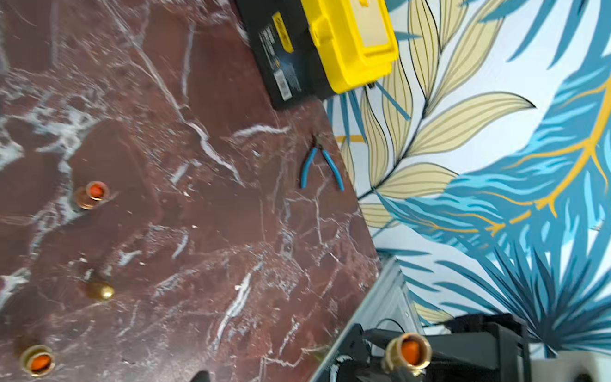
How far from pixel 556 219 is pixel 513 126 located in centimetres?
17.2

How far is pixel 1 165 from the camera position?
0.28 meters

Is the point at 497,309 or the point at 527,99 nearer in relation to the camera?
the point at 527,99

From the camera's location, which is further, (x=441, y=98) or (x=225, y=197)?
(x=441, y=98)

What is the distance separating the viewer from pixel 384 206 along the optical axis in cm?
73.6

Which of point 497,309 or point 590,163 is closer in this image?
point 590,163

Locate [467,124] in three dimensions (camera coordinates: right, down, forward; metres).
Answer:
(0.293, -0.111, 0.569)

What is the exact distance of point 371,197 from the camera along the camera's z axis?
745 millimetres

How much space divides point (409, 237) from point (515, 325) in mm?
521

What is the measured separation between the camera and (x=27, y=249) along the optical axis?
0.913 ft

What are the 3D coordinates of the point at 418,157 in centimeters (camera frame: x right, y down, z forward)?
(23.1, -6.2, 64.5)

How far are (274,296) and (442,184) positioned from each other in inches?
15.75

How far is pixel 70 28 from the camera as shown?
338 mm

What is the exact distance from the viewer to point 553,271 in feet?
1.88

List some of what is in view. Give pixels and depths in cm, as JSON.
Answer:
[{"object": "lipstick", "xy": [409, 353], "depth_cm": 15.9}]

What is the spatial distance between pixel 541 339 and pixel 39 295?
83.3 cm

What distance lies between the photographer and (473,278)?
66.8 centimetres

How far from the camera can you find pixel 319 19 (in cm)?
42.9
